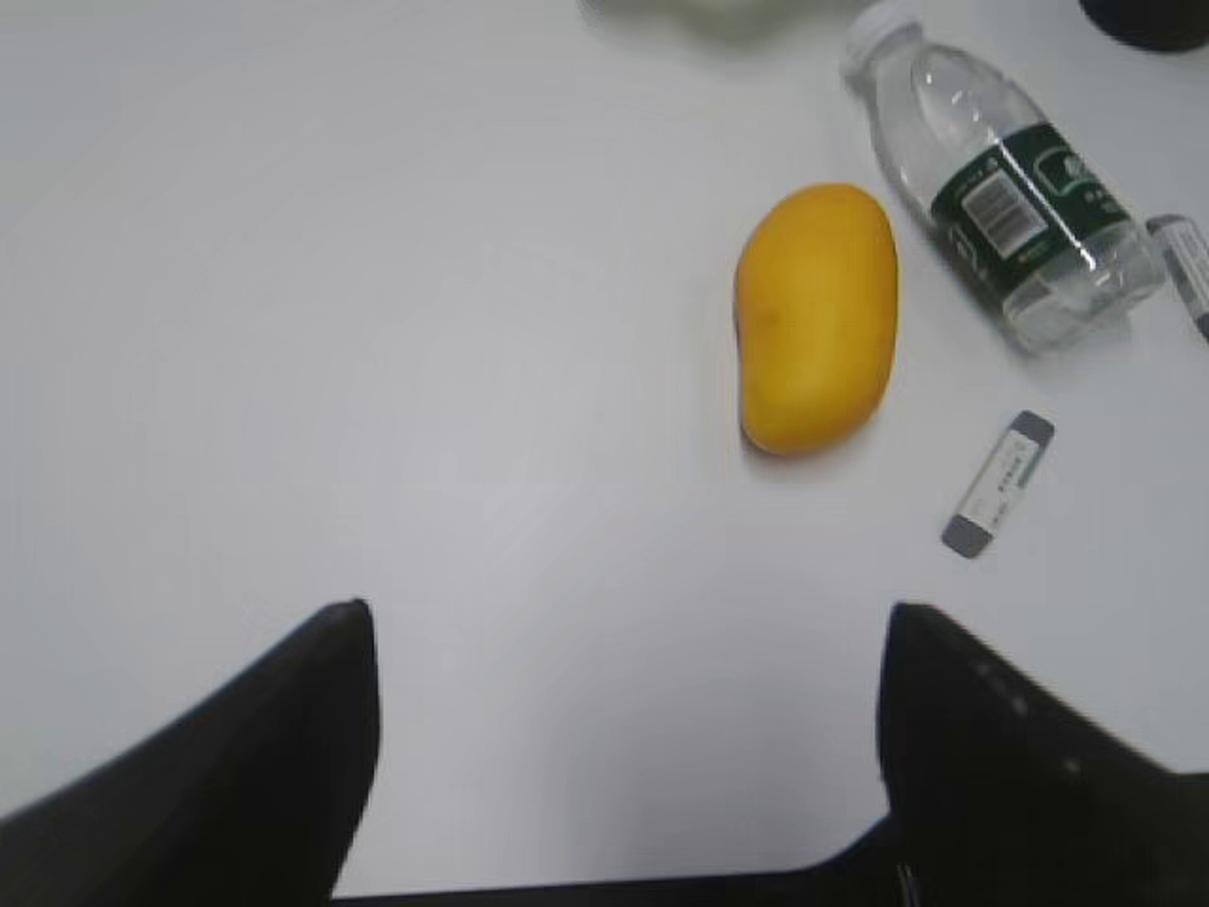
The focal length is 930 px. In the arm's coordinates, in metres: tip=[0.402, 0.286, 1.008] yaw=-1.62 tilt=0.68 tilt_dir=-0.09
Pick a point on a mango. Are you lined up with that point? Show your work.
Mango: pixel (818, 318)
Spot straight below the gripper: (590, 709)
Gap right in the image: about 0.083 m
Gap up in the image: about 0.142 m
Image right, in the arm's axes = (cos(yaw), sin(yaw)) = (cos(-1.62), sin(-1.62)) = (-0.049, -0.999)
Image up, in the arm's axes = (-sin(yaw), cos(yaw)) = (0.999, -0.049)
Move = gap right * image right + gap up * image up = 0.083 * (-0.049, -0.999) + 0.142 * (0.999, -0.049) = (0.138, -0.090) m
New position = tip + move = (0.402, 0.286) + (0.138, -0.090) = (0.540, 0.196) m
Length of the move = sqrt(0.138^2 + (-0.090)^2) = 0.165 m
Lined up (within 0.02 m)? 0.165 >= 0.02, so no
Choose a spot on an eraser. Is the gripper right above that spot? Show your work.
Eraser: pixel (996, 484)
Spot straight below the gripper: (590, 709)
Gap right in the image: about 0.160 m
Gap up in the image: about 0.088 m
Image right, in the arm's axes = (cos(yaw), sin(yaw)) = (cos(-1.62), sin(-1.62)) = (-0.049, -0.999)
Image up, in the arm's axes = (-sin(yaw), cos(yaw)) = (0.999, -0.049)
Move = gap right * image right + gap up * image up = 0.160 * (-0.049, -0.999) + 0.088 * (0.999, -0.049) = (0.080, -0.164) m
New position = tip + move = (0.402, 0.286) + (0.080, -0.164) = (0.482, 0.122) m
Length of the move = sqrt(0.080^2 + (-0.164)^2) = 0.182 m
Lined up (within 0.02 m)? 0.182 >= 0.02, so no
